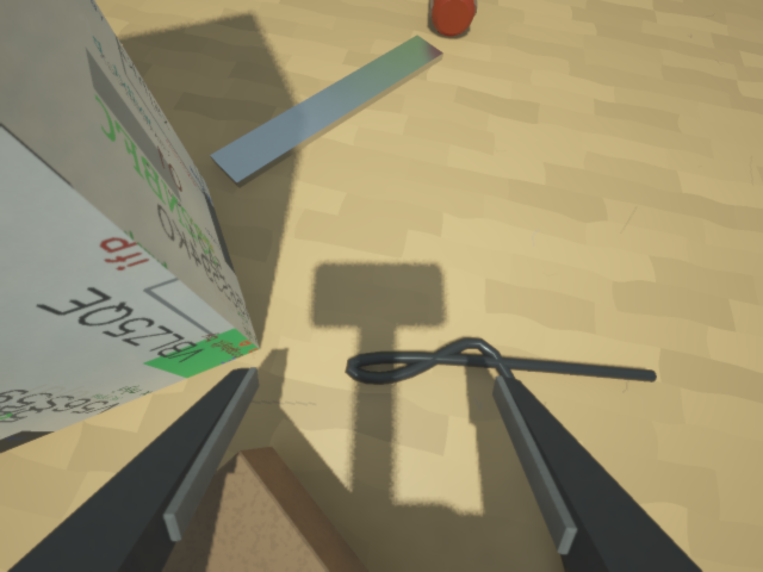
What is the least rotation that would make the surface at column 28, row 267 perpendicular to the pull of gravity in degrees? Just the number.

90

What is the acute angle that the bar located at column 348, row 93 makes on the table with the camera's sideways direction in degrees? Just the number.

44

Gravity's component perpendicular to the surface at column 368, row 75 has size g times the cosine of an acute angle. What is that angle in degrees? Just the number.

0

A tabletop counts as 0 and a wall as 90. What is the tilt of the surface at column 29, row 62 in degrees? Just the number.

90

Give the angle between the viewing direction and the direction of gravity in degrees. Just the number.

23

